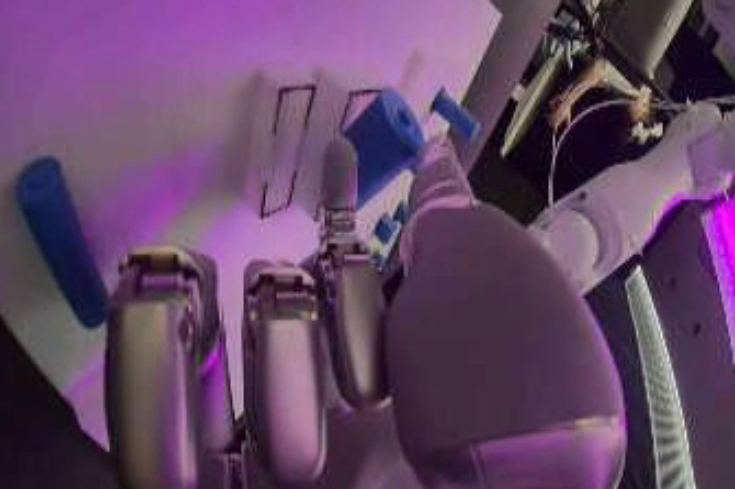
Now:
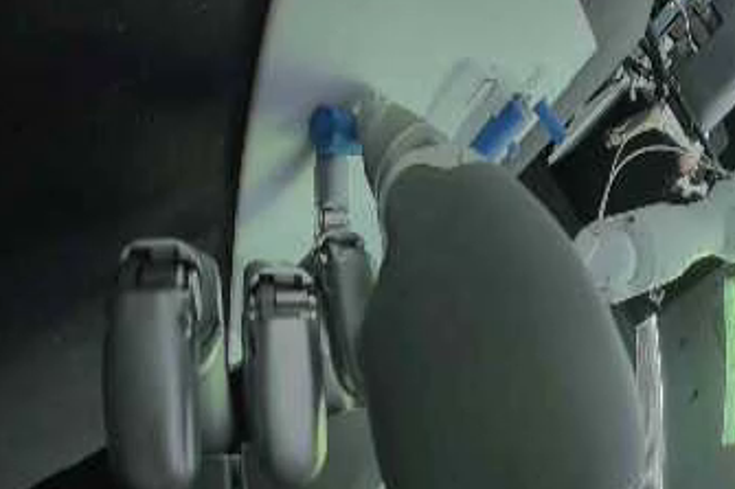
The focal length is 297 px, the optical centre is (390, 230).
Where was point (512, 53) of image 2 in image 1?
[342, 51]
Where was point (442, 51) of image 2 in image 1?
[188, 96]
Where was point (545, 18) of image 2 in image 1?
out of view
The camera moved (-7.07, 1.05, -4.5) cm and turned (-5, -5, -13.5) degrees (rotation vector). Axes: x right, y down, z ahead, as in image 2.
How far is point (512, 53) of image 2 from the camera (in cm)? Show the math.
In image 1: (342, 51)
Lens distortion: too large to triangulate
Depth by eye ≈ 16.6 cm
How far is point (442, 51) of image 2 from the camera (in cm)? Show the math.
In image 1: (188, 96)
Lens distortion: too large to triangulate
Depth by eye ≈ 12.5 cm
